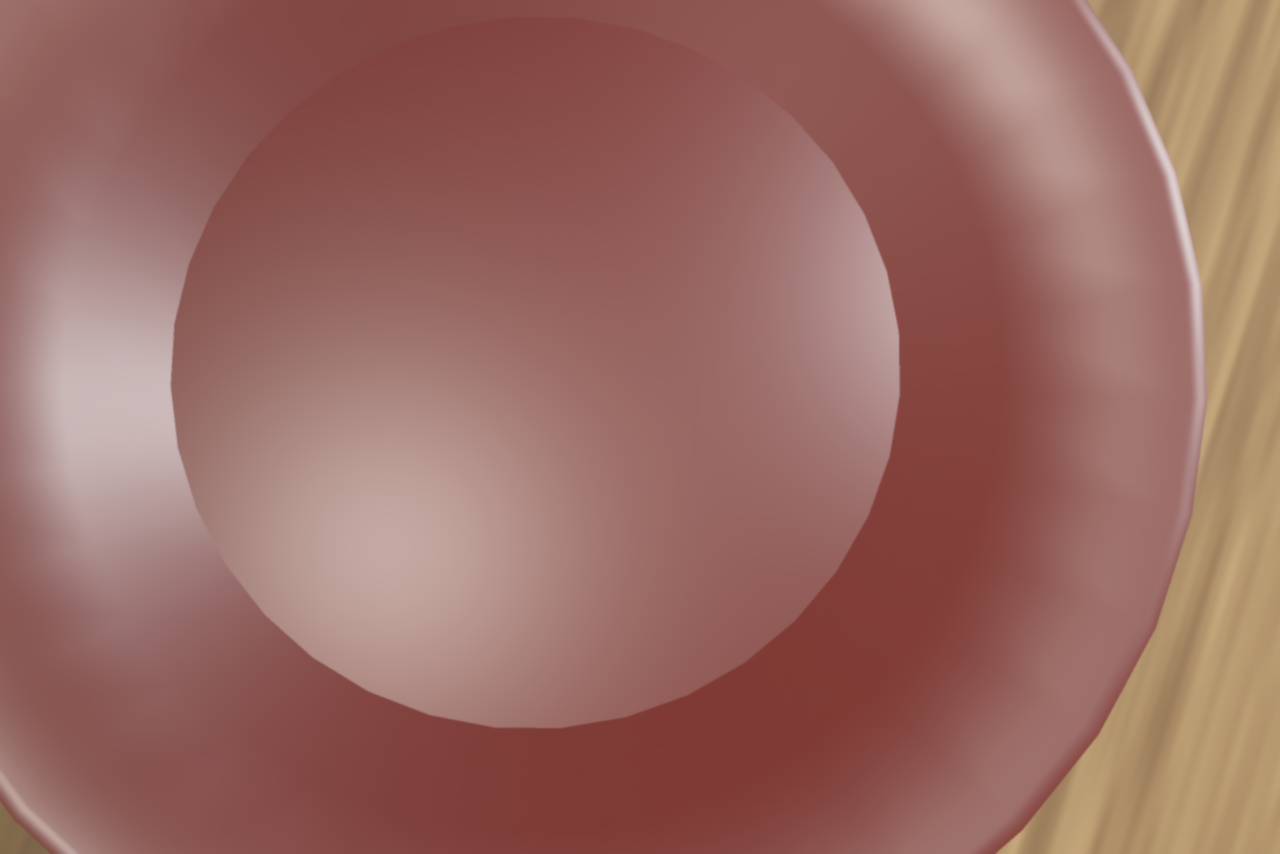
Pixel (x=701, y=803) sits 0.283 meters from the camera.
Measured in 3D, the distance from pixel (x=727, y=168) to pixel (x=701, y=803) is 0.110 meters.
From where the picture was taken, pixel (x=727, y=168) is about 0.310 meters away.
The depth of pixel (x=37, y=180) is 0.298 meters.
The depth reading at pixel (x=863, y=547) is 0.297 meters.
